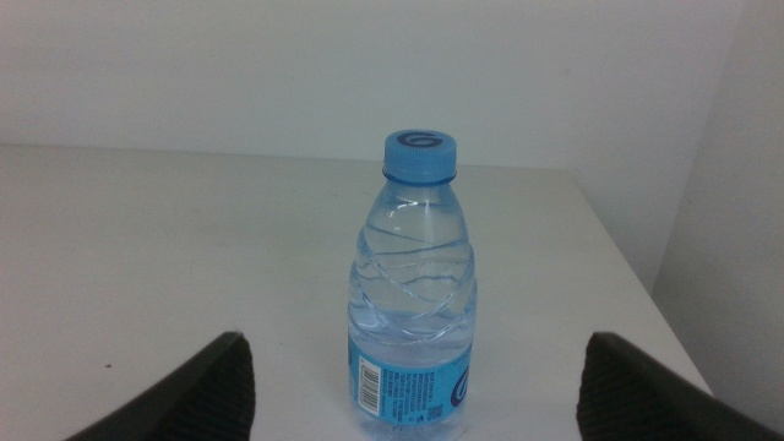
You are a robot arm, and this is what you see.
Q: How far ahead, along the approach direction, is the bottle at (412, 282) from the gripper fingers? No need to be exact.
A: ~12cm
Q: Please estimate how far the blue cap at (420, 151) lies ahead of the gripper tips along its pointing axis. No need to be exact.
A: ~12cm
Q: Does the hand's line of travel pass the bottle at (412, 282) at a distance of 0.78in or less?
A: no
